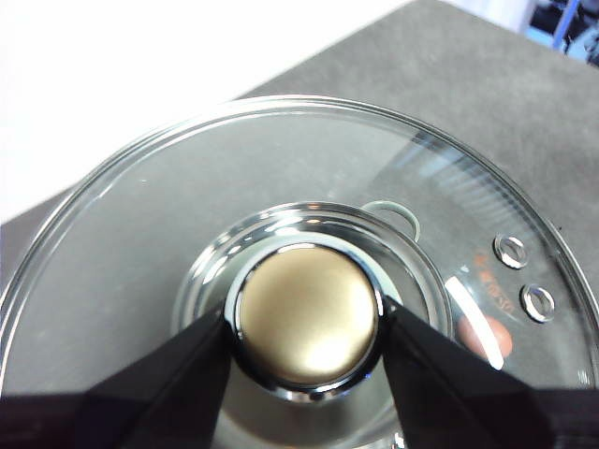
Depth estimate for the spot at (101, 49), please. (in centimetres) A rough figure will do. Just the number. 55
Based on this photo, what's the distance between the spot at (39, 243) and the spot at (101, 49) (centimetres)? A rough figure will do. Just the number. 47
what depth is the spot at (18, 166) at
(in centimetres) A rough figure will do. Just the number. 57
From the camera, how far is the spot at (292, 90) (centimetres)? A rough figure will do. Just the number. 76
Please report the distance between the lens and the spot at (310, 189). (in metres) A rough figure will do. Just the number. 0.58
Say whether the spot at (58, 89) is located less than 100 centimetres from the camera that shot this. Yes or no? Yes.
